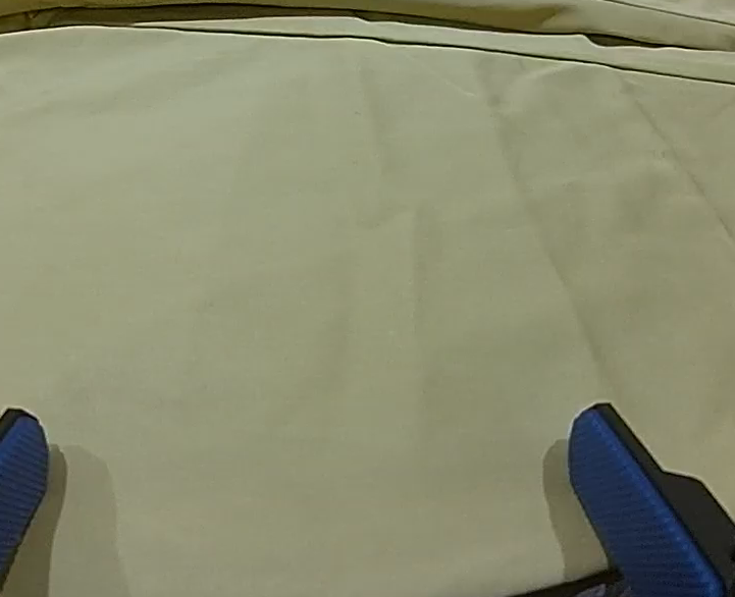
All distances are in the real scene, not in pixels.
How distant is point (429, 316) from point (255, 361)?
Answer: A string stretched from point (255, 361) to point (429, 316) would measure 0.040 m.
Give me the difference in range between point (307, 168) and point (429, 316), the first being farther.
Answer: Compared with point (429, 316), point (307, 168) is farther from the lens by 0.030 m.
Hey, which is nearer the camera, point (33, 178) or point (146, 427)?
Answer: Of point (33, 178) and point (146, 427), the one in front from the camera's view is point (146, 427).
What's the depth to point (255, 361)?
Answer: From the viewpoint of this photo, point (255, 361) is 0.131 m away.
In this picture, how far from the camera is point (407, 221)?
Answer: The distance from the camera to point (407, 221) is 0.160 m.
